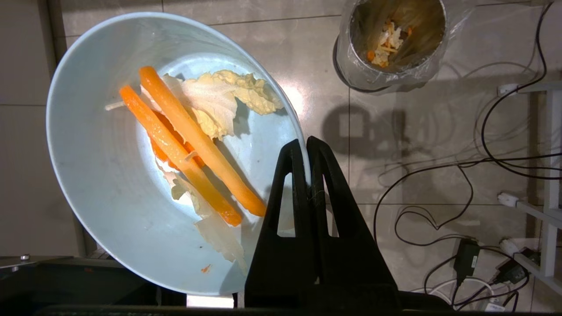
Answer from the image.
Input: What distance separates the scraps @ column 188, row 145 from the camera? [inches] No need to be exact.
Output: 6 in.
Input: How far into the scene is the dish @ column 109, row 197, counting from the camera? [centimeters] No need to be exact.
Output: 15 cm.
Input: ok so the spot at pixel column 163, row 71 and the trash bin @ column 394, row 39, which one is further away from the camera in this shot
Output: The trash bin @ column 394, row 39.
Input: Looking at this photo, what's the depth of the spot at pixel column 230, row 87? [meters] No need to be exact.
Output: 0.13 m.
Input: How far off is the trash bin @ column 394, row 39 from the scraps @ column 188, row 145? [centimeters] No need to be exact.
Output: 84 cm.
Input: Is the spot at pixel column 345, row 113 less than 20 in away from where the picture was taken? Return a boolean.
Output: False
